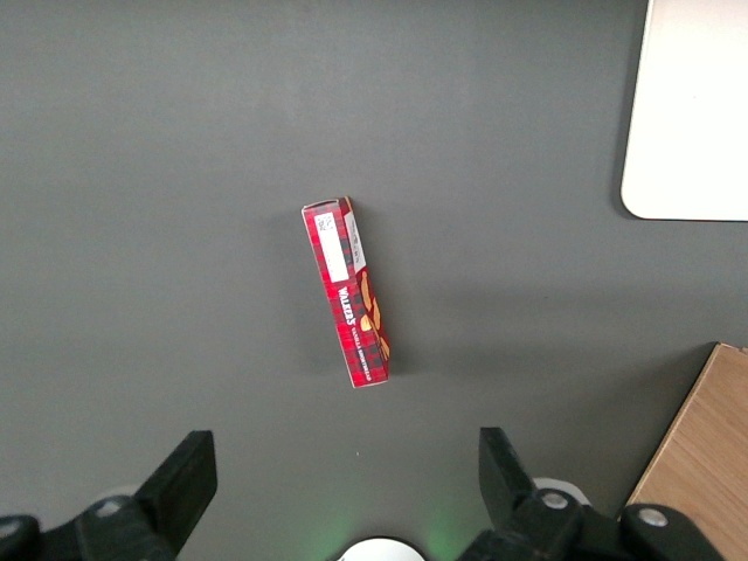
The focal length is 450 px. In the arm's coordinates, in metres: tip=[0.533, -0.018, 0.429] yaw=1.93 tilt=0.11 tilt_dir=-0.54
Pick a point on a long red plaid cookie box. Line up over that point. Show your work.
Long red plaid cookie box: at (348, 291)
Where the gripper would land: (395, 248)
Offset right in the picture ~ -0.046 m
Offset up in the picture ~ -0.033 m
Picture right, in the arm's axes = (cos(yaw), sin(yaw)) = (cos(1.93), sin(1.93)) = (-0.352, 0.936)
Picture up, in the arm's axes = (-sin(yaw), cos(yaw)) = (-0.936, -0.352)
Move = offset right * picture right + offset up * picture up = -0.046 * (-0.352, 0.936) + (-0.033) * (-0.936, -0.352) = (0.047, -0.031) m
New position = tip + move = (0.533, -0.018) + (0.047, -0.031) = (0.580, -0.049) m
Length of the move = sqrt(0.047**2 + (-0.031)**2) = 0.056 m
Lined up already (within 0.02 m)? 0.056 >= 0.02, so no
